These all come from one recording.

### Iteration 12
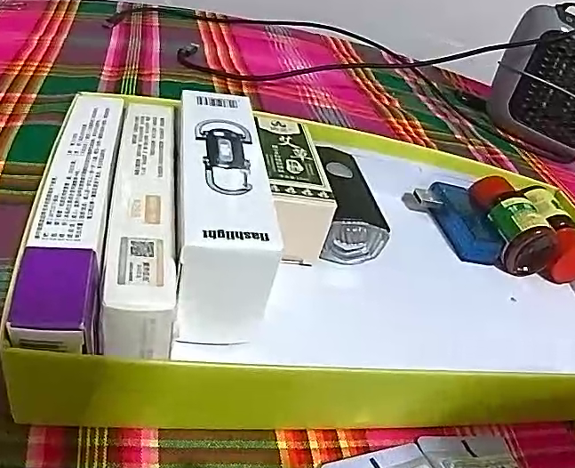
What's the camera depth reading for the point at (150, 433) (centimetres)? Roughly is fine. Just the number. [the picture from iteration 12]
15


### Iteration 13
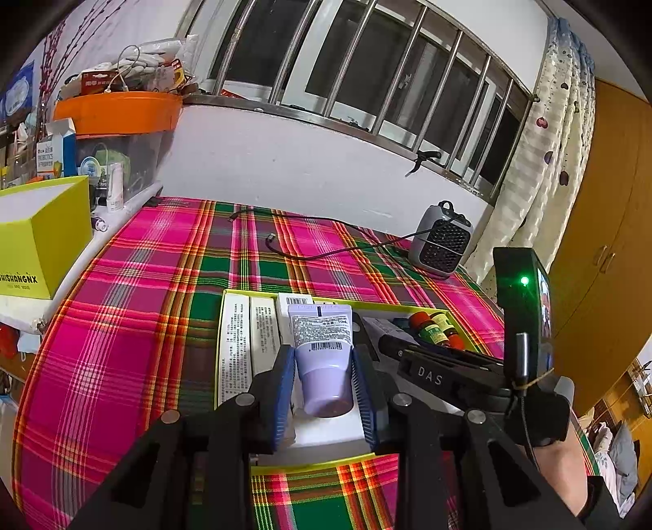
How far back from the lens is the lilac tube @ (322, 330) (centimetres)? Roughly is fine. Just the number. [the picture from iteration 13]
13

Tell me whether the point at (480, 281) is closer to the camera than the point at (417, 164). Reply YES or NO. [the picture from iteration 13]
NO.

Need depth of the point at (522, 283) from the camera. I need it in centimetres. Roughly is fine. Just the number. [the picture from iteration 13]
11

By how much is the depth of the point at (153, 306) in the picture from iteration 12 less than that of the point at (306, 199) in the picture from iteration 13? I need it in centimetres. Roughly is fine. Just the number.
49

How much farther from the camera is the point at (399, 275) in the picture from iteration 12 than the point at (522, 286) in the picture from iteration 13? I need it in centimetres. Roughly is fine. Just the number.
13

